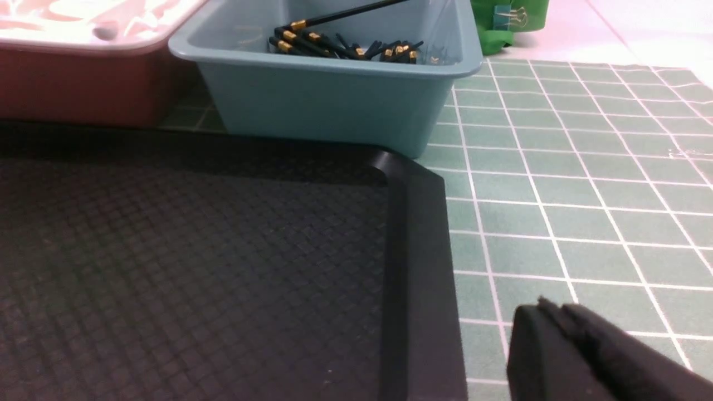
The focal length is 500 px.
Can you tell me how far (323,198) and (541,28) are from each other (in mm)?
441

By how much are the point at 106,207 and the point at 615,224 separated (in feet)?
1.144

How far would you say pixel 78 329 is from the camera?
0.266 meters

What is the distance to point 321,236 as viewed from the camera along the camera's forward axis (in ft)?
1.071

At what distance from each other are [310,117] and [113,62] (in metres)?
0.151

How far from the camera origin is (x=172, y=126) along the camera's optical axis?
0.444 metres

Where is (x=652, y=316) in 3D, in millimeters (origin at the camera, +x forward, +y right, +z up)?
(284, 160, -60)

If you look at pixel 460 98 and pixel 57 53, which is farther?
pixel 460 98

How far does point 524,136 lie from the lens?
1.440ft

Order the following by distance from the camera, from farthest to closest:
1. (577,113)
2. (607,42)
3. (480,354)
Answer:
(607,42), (577,113), (480,354)

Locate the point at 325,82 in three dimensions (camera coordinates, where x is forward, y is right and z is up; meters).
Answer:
(0.367, -0.030, 0.092)

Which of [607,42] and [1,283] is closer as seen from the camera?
[1,283]

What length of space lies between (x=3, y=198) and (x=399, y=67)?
0.960 feet

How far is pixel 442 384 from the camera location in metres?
0.215

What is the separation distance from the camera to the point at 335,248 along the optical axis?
0.318 meters

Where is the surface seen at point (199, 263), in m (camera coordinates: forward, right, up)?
(0.305, -0.101, -0.033)

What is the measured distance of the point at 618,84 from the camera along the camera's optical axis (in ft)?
1.717

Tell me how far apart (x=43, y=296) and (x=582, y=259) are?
0.320 metres

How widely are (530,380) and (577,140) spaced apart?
390mm

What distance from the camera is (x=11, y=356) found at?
0.252m

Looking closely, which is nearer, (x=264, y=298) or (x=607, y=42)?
(x=264, y=298)

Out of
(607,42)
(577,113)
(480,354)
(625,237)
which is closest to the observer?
(480,354)

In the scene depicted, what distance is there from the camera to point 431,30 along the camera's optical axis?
1.865 ft
